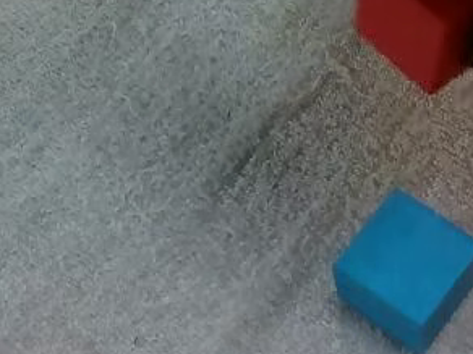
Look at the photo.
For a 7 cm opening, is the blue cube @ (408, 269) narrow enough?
Yes.
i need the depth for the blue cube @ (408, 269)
The blue cube @ (408, 269) has a depth from the camera of 35.7 cm.
